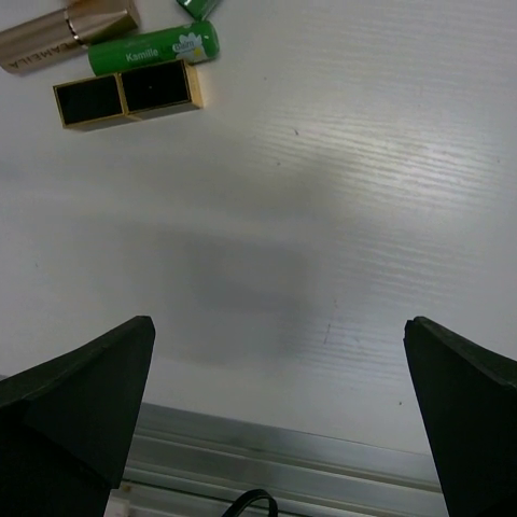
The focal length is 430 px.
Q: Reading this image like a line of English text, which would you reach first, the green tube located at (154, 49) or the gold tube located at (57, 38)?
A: the gold tube
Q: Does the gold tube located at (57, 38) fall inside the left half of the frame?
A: yes
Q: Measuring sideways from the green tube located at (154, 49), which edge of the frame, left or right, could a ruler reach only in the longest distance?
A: right
